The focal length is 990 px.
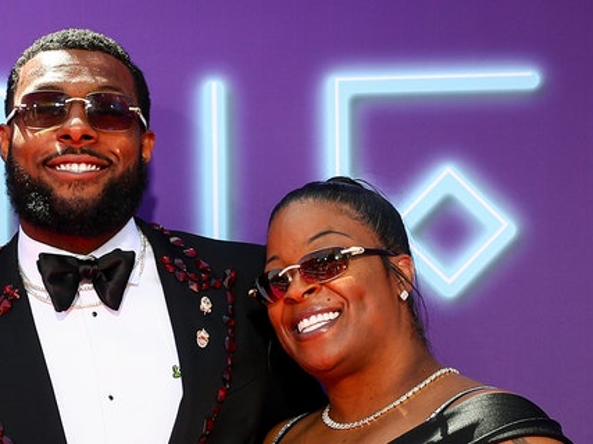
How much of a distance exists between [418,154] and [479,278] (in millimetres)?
394

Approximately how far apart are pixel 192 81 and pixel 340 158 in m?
0.49

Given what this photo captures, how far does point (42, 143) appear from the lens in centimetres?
223

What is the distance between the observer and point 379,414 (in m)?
2.03

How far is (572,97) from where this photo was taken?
9.37 ft

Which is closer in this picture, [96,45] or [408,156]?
[96,45]

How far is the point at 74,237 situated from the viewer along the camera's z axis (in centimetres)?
230

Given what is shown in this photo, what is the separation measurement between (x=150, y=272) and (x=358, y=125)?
0.84m

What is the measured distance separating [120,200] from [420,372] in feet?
2.56

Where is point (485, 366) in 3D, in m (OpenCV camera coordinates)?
(0.54, 0.42, 2.86)

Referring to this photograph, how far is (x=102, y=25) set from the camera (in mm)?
2879

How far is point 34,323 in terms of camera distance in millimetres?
2150

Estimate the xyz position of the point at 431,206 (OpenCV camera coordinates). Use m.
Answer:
(0.39, -0.05, 2.84)

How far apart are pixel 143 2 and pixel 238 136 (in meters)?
0.48

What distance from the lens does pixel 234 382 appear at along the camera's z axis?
2206 millimetres

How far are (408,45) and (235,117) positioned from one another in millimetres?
544

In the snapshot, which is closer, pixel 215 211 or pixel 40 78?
pixel 40 78

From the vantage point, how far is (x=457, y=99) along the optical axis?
9.37 ft

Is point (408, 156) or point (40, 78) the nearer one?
point (40, 78)

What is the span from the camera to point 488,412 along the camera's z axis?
1837 mm

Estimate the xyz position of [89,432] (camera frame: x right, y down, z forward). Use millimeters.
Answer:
(-436, 443, 2072)
